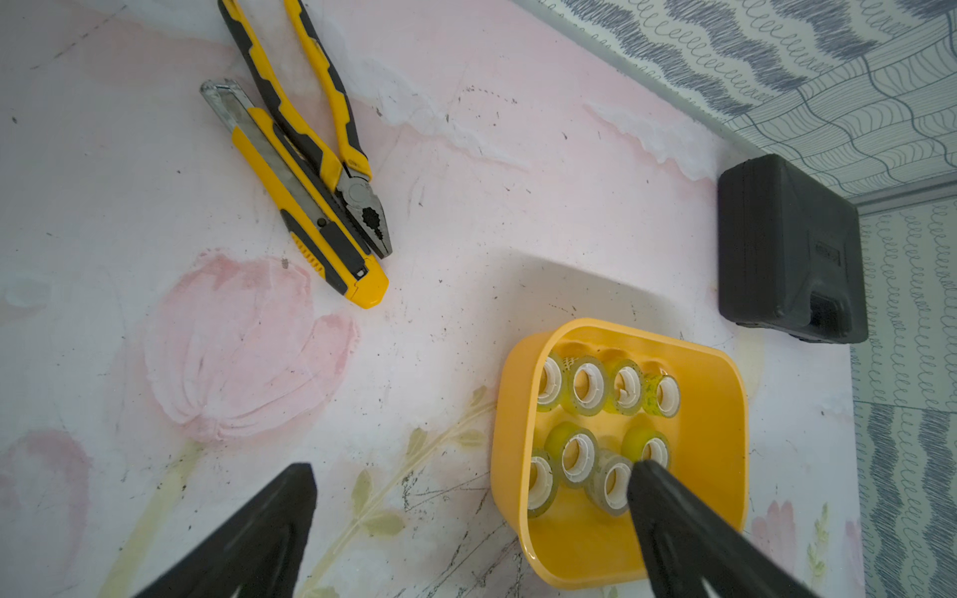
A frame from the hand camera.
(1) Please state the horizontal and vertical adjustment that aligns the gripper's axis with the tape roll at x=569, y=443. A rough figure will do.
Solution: Right by 9 centimeters / down by 16 centimeters
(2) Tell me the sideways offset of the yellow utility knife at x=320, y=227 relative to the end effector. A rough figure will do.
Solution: Left by 10 centimeters
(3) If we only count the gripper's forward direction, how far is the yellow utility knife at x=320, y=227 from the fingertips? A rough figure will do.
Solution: ~15 centimeters
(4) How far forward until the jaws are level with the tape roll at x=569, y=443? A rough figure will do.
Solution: ~15 centimeters
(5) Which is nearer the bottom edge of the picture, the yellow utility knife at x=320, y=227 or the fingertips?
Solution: The fingertips
